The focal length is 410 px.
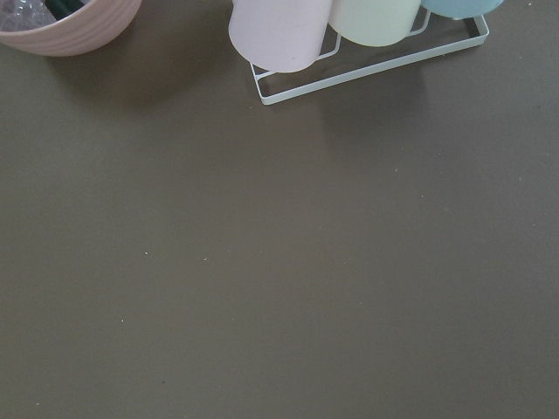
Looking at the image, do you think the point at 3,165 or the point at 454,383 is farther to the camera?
the point at 3,165

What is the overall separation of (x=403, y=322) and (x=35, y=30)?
403 millimetres

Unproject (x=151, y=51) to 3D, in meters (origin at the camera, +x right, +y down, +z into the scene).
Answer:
(-0.136, -0.171, 0.431)

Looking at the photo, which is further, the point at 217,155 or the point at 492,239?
the point at 217,155

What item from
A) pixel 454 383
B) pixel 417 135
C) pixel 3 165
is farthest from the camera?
pixel 3 165

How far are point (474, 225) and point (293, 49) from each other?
0.725 ft

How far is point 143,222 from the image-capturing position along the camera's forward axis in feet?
1.299

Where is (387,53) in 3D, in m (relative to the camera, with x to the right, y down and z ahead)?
(0.107, -0.157, 0.403)

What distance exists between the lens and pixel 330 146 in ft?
1.285

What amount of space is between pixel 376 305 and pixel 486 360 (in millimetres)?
100

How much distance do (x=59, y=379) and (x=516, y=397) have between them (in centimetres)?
40.2

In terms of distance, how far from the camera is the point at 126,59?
17.02 inches

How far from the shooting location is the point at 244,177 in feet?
1.293

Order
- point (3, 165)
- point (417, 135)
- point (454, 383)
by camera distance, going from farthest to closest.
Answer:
point (3, 165), point (417, 135), point (454, 383)

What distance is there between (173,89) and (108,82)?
0.072m

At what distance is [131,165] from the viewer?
0.409 meters

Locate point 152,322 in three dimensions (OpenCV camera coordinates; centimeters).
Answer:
(-11.8, 10.3, 37.7)

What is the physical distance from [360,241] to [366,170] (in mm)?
68

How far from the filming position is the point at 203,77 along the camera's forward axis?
0.419 meters

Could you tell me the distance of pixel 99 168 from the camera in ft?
1.349

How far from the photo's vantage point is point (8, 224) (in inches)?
16.14

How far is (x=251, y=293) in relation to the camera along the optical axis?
1.222 ft
